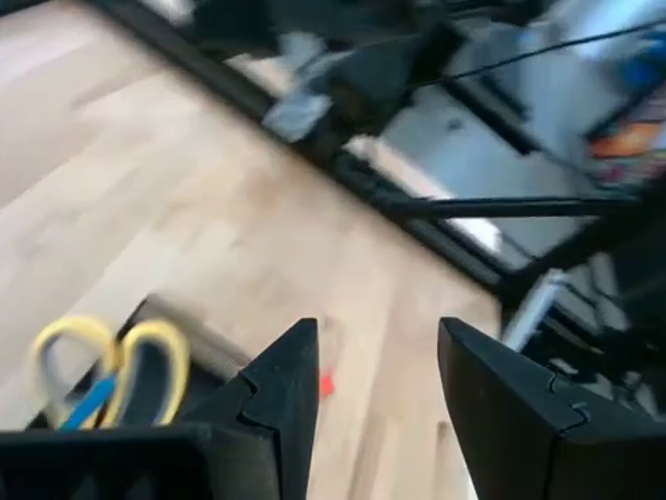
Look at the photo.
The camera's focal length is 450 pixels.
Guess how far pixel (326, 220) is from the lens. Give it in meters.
approx. 0.585 meters

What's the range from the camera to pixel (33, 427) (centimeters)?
approx. 30.1 centimeters

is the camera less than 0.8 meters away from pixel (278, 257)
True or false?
true

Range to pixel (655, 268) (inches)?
approx. 122.1 inches

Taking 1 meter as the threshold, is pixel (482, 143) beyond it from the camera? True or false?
true

